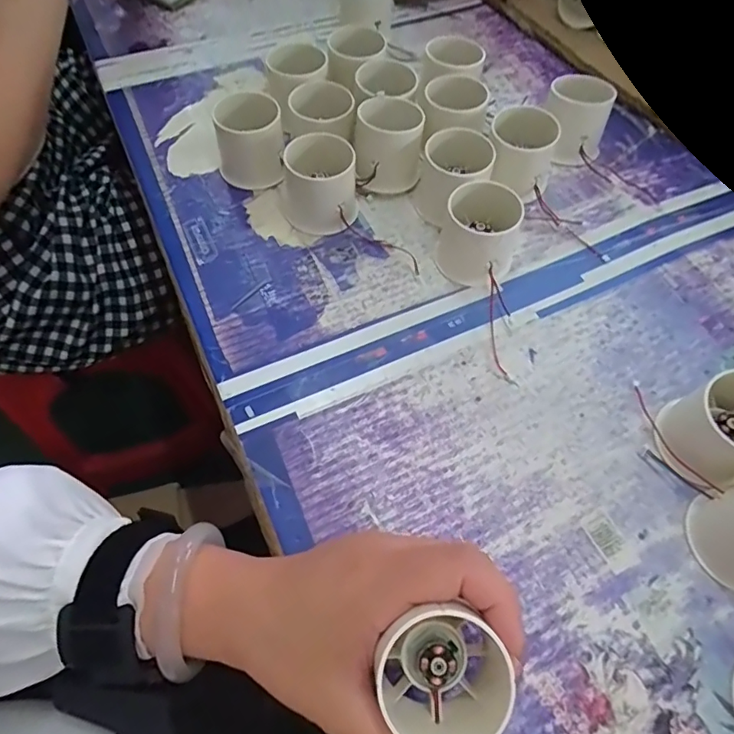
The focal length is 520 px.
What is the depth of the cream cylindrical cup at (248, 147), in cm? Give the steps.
Endpoints: (248, 91), (248, 190)
Actual size: about 7.7 cm
Size in pixels = 190 - 91 = 99 px
Depth = focal length * actual size / size in pixels = 520 * 7.7 / 99 = 40.4 cm
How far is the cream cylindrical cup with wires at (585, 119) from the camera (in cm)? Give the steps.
Endpoints: (580, 73), (580, 165)
Actual size: about 7.6 cm
Size in pixels = 165 - 73 = 92 px
Depth = focal length * actual size / size in pixels = 520 * 7.6 / 92 = 43.0 cm
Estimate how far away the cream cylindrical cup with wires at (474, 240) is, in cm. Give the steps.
Endpoints: (480, 180), (480, 286)
Actual size: about 7.5 cm
Size in pixels = 286 - 180 = 106 px
Depth = focal length * actual size / size in pixels = 520 * 7.5 / 106 = 36.8 cm
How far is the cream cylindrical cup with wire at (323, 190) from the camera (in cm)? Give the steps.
Endpoints: (318, 132), (318, 236)
Actual size: about 7.7 cm
Size in pixels = 236 - 132 = 104 px
Depth = focal length * actual size / size in pixels = 520 * 7.7 / 104 = 38.5 cm
